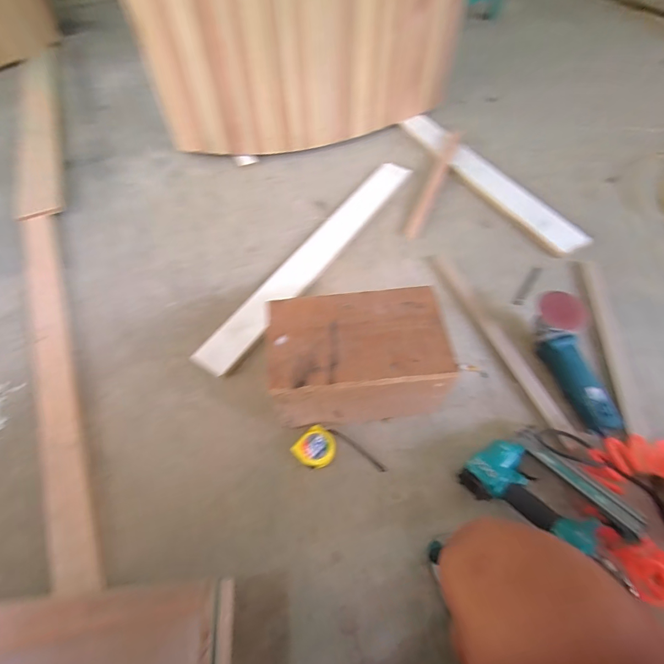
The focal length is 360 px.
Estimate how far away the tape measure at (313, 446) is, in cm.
66.6
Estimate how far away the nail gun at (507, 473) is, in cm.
57.2
